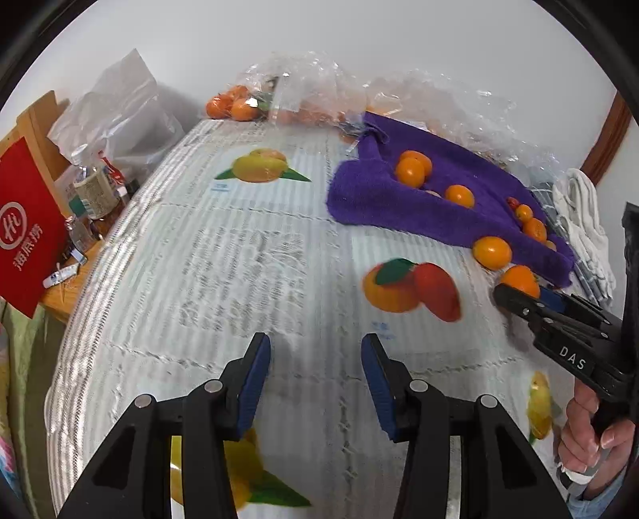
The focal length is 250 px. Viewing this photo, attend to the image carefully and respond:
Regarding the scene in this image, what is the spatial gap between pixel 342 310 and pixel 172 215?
147mm

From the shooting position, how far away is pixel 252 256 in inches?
6.17

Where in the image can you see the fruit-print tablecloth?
[240, 256]

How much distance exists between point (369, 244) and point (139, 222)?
18.5cm

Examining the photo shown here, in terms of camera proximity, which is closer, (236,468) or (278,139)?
(236,468)

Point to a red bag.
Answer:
(28, 228)

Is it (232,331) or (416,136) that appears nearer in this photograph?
(232,331)

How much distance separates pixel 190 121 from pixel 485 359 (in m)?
0.588

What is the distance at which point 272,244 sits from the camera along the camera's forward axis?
165 millimetres

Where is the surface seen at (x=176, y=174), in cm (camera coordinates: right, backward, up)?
(-13.5, -19.6, 9.9)

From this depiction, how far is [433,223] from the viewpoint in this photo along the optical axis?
191 millimetres

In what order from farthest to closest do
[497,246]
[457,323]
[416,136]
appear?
[416,136]
[497,246]
[457,323]

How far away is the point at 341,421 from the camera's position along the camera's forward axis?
108 millimetres

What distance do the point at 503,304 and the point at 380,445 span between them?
0.480ft

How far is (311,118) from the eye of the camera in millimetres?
278

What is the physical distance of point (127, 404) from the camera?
8.6 cm

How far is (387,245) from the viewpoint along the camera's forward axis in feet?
0.606

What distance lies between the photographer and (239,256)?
15.5 cm

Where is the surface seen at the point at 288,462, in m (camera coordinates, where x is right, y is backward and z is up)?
(-0.013, -0.090, -0.087)
